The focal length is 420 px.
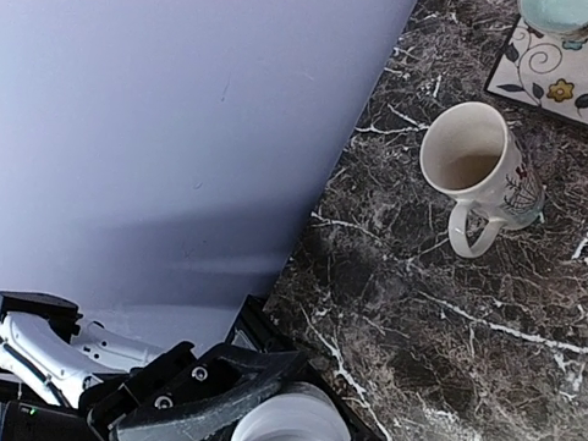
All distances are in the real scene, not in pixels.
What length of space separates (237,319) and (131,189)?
0.312 metres

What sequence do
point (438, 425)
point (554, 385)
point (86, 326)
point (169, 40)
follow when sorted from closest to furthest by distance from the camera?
point (554, 385) → point (438, 425) → point (86, 326) → point (169, 40)

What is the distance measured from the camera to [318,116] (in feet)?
2.294

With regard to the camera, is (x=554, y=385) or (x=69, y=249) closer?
(x=554, y=385)

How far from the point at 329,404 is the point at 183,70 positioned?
0.563 m

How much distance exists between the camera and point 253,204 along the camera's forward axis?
69.4 cm

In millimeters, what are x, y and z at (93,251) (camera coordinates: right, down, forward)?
(-303, 44, 583)

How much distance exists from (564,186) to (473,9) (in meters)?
0.335

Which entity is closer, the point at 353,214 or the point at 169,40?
the point at 169,40

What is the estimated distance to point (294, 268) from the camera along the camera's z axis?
2.273 ft

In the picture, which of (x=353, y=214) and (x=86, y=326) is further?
(x=353, y=214)

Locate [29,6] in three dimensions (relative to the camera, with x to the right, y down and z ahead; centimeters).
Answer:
(-34.6, -28.8, 42.9)

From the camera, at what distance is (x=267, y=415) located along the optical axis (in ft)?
0.300

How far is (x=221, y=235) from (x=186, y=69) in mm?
272

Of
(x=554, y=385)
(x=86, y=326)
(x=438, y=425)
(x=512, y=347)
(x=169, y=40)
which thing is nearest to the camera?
(x=554, y=385)

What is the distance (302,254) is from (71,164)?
0.387 m

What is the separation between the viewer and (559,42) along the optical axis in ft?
1.379

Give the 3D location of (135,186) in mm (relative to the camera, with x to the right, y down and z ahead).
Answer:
(-234, -52, 587)

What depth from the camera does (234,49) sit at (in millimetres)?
594

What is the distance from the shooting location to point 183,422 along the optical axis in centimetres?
12.1

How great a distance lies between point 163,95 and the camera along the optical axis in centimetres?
56.6

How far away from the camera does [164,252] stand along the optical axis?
2.108 ft

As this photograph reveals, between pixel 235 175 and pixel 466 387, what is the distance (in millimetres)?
458
